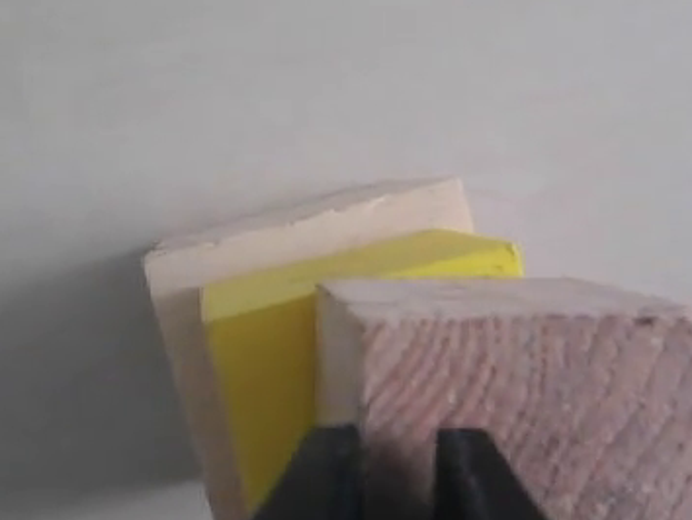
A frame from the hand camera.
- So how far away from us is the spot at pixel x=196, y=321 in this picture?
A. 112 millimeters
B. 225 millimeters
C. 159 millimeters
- B
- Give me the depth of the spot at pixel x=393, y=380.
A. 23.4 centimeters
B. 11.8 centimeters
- B
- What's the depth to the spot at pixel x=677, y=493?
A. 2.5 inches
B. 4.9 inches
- B
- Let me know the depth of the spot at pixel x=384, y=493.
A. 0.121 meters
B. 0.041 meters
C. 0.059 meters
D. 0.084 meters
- A
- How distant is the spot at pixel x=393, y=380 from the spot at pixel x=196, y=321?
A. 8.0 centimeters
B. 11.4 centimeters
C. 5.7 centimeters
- B
